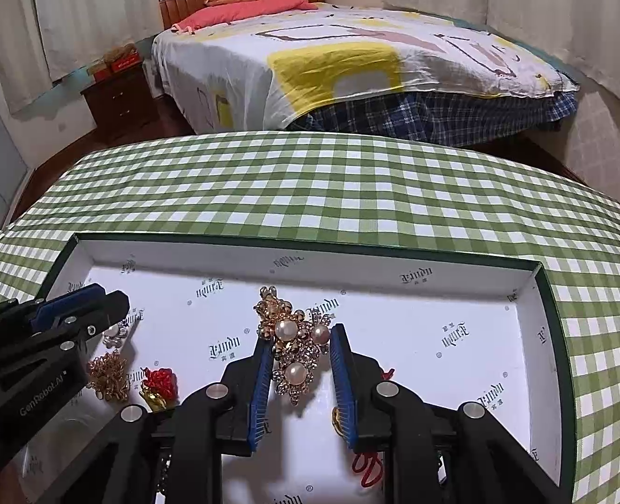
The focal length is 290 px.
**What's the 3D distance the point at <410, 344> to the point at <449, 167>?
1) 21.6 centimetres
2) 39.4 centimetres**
1

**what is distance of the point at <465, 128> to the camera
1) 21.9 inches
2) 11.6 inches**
1

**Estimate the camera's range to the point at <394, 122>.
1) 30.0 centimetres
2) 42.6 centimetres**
2

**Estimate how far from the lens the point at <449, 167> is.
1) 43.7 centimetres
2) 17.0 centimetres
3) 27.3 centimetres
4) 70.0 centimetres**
3

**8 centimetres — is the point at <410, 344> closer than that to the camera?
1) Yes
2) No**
2

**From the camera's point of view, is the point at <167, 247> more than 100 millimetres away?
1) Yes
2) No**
1

